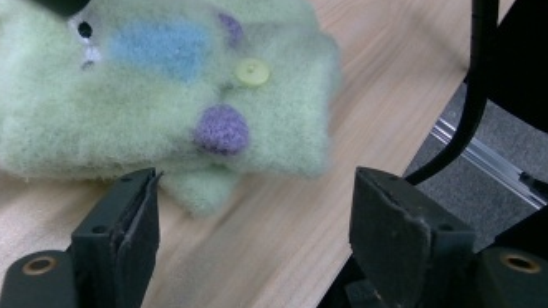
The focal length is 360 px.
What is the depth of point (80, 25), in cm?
11.3
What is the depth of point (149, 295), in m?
0.114
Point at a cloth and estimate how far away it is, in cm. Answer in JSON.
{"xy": [126, 125], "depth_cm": 11.2}
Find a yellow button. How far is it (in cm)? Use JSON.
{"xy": [252, 72], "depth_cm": 12.9}
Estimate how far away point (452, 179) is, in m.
0.866
